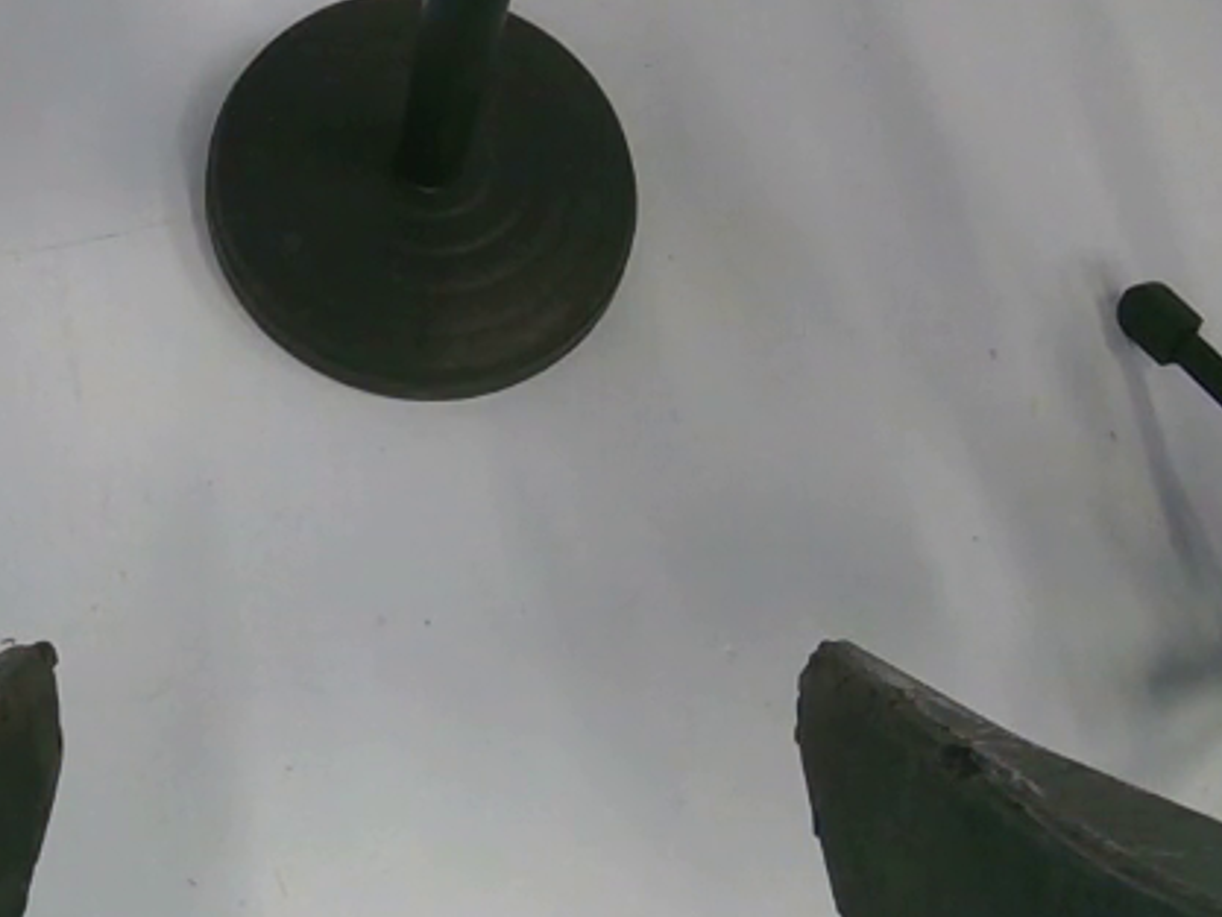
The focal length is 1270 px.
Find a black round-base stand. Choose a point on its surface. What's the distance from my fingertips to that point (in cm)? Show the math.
Where the fingertips would meet: at (429, 675), depth ≈ 14.9 cm
Black round-base stand: at (420, 159), depth ≈ 30.2 cm
Forward = object depth - fingertip depth = 30.2 - 14.9 = 15.3 cm
Right of the fingertips ≈ -0.4 cm
Down from the fingertips ≈ -10.4 cm
Total distance = √(forward² + right² + down²) = √(15.3² + (-0.4)² + (-10.4)²) = 18.5 cm
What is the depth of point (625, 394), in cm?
32.4
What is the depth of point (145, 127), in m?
0.326
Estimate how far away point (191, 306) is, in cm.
31.5
